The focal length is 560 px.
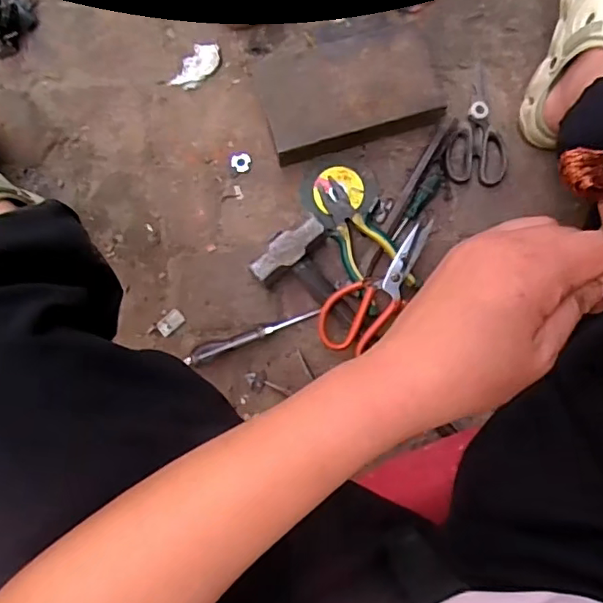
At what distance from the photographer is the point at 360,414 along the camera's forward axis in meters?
0.254

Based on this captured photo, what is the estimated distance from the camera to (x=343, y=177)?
2.442 ft

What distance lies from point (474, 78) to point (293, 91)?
0.852 feet

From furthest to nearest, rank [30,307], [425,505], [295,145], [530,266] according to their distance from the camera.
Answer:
[295,145], [425,505], [30,307], [530,266]

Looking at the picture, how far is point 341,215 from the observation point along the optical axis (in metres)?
0.727

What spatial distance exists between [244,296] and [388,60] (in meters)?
0.346

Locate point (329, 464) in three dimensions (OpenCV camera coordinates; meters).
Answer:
(0.013, 0.075, 0.258)

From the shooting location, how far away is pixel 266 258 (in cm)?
70.5

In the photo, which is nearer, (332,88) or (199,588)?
(199,588)

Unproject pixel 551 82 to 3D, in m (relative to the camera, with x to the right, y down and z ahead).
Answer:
(0.307, -0.269, 0.683)

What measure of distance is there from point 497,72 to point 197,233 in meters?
0.457

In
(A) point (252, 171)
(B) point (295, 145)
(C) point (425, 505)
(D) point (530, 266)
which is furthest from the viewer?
(A) point (252, 171)

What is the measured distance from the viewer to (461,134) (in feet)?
2.449

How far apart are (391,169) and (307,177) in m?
0.113

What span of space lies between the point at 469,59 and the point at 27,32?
578 millimetres

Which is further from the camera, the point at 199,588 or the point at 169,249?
the point at 169,249

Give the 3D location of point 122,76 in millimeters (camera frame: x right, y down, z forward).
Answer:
(-237, -298, 737)

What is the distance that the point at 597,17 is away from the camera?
62.4cm

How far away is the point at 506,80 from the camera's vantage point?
74.2 cm

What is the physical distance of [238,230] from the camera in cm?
74.6

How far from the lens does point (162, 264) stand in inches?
29.43

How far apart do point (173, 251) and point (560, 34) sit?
55.2cm

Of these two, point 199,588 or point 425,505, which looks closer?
point 199,588
